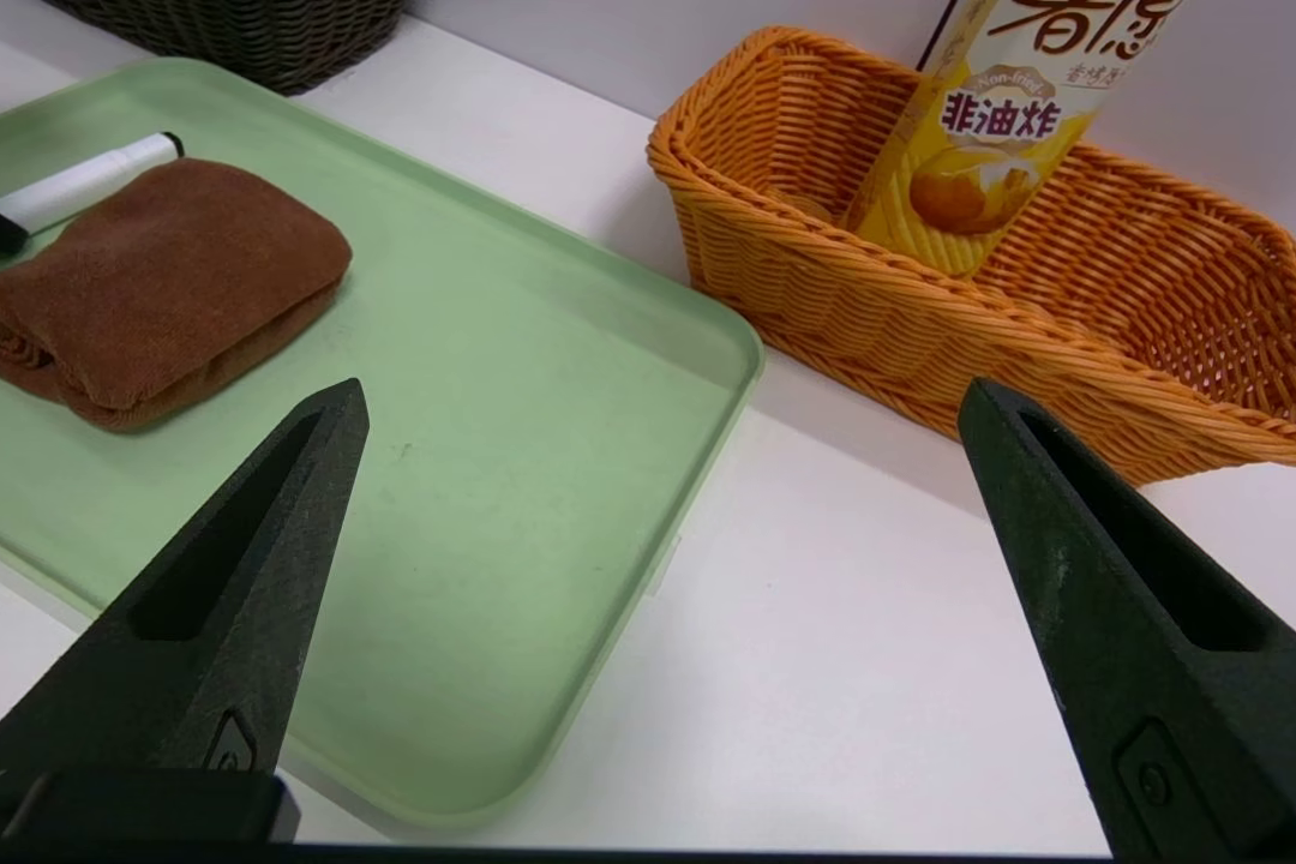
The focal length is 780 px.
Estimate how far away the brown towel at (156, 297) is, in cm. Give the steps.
Actual size ≈ 12.6 cm
Edges: (18, 385), (301, 205)
Apparent size = √((301 - 18)² + (385 - 205)²) = 335 px
Depth = focal length · actual size / apparent size = 780 · 12.6 / 335 = 29.3 cm
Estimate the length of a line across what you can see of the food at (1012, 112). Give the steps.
Actual size ≈ 6.6 cm
Edges: (936, 53), (1065, 153)
Apparent size = √((1065 - 936)² + (153 - 53)²) = 163 px
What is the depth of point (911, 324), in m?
0.324
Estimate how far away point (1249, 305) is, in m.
0.367
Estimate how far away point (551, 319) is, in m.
0.370
